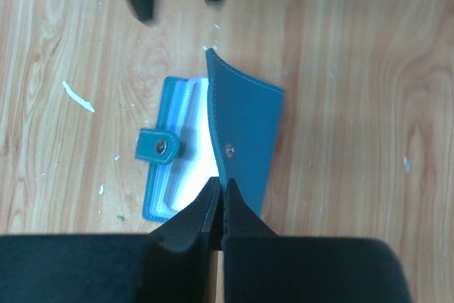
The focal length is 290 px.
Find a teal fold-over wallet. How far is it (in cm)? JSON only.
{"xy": [212, 137], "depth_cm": 14.3}
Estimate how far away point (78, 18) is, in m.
0.221
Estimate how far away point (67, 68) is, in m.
0.220
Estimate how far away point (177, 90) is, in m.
0.200
